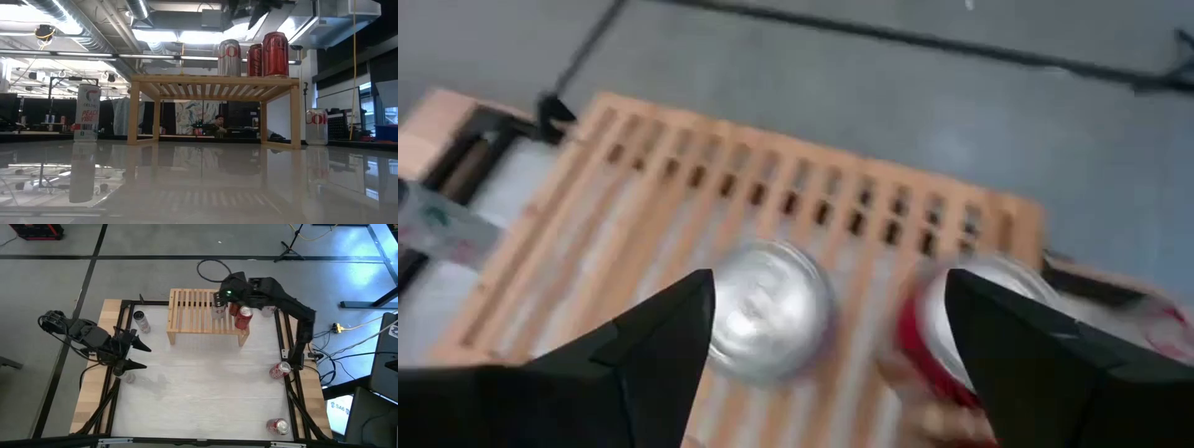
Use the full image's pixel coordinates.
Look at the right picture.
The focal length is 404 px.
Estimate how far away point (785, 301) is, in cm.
16.7
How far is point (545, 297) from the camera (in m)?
0.304
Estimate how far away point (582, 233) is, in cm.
32.1
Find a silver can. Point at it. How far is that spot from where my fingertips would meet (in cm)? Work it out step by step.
Where the fingertips would meet: at (835, 294), depth ≈ 10.9 cm
Silver can: at (769, 326), depth ≈ 16.3 cm
Ahead = object depth - fingertip depth = 16.3 - 10.9 = 5.4 cm
Right of the fingertips ≈ -2.2 cm
Down from the fingertips ≈ 2.2 cm
Total distance = sqrt(ahead^2 + right^2 + down^2) = sqrt(5.4^2 + (-2.2)^2 + 2.2^2) = 6.2 cm
